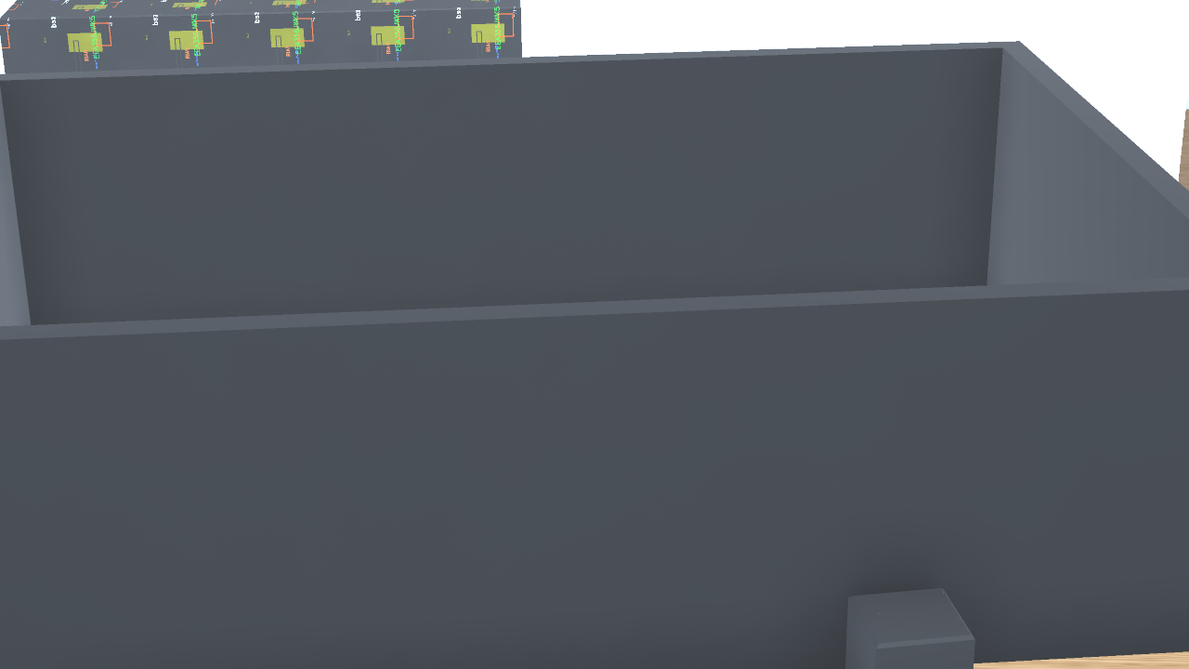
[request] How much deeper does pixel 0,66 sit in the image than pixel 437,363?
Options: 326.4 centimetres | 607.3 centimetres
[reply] 326.4 centimetres
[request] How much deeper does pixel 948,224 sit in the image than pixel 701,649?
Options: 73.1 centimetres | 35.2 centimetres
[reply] 35.2 centimetres
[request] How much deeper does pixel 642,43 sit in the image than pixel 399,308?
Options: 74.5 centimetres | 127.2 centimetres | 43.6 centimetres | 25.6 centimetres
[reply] 25.6 centimetres
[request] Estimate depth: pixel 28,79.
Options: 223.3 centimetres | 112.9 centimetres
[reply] 112.9 centimetres
